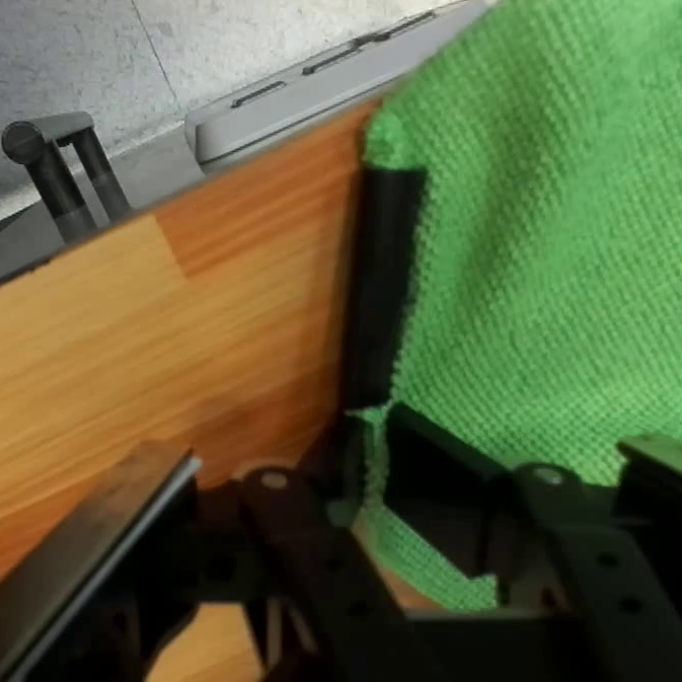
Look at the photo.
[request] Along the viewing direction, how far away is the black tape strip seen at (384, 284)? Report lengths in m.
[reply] roughly 0.155 metres
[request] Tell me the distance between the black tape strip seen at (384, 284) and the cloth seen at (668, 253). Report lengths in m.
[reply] roughly 0.059 metres
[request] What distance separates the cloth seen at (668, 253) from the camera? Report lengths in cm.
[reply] roughly 15.5 centimetres
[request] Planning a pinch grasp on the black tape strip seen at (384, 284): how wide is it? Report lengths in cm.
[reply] roughly 1.3 centimetres
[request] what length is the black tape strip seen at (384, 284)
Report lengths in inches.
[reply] roughly 2.0 inches
